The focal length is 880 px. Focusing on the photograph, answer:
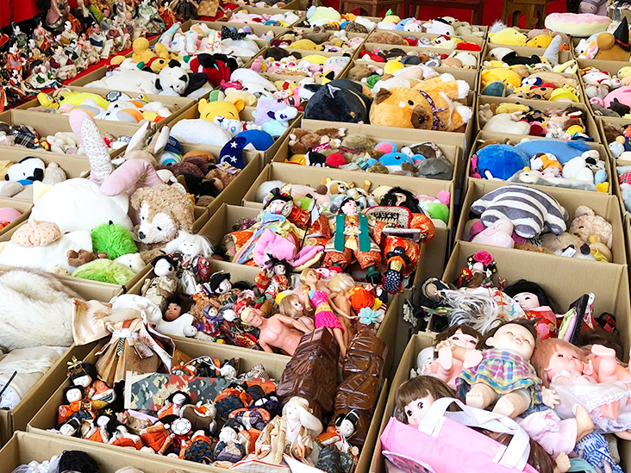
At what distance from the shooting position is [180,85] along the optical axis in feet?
13.3

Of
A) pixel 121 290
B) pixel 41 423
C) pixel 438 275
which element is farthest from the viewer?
pixel 438 275

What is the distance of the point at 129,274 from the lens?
8.07ft

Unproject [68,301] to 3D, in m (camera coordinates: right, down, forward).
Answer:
(-0.63, 0.17, 2.20)

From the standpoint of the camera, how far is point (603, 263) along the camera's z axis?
2.63 m

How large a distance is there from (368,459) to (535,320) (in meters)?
0.76

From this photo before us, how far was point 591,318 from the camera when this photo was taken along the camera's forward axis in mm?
2519

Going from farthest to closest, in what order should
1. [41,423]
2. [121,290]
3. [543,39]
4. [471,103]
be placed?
[543,39]
[471,103]
[121,290]
[41,423]

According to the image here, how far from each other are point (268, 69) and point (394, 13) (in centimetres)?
199

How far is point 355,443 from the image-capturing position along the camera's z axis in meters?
1.95

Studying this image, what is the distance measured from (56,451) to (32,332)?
431 mm

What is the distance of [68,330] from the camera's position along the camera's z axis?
2.18m

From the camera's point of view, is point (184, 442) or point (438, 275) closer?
point (184, 442)

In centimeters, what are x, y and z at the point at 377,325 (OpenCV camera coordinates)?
(16, 23, 234)

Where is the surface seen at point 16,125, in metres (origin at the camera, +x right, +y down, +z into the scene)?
(-1.26, -0.46, 3.58)

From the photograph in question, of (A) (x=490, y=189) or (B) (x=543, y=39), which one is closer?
(A) (x=490, y=189)

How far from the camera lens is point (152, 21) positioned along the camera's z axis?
5.49 metres

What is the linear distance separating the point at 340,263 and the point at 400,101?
1359 mm

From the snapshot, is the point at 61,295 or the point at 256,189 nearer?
the point at 61,295

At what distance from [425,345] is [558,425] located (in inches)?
15.8

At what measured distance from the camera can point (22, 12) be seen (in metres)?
4.60

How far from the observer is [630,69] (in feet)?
15.2

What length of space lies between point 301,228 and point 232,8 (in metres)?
3.58
